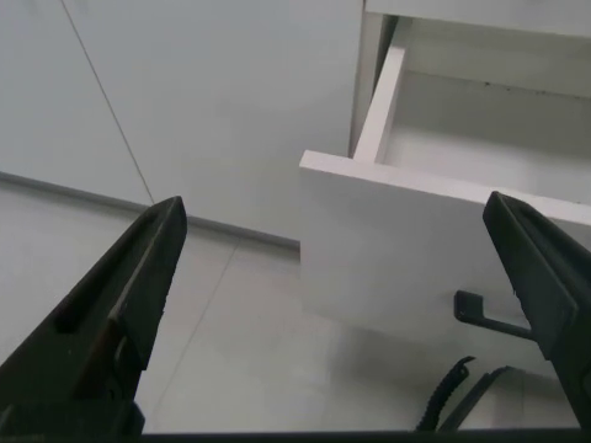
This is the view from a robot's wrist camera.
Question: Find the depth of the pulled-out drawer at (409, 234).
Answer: 28.8 cm.

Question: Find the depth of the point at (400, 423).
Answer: 66.3 cm.

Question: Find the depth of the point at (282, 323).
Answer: 77.7 cm.

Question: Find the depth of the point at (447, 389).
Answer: 67.1 cm.

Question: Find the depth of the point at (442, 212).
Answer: 26.5 cm.

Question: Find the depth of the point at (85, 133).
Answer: 70.2 cm.

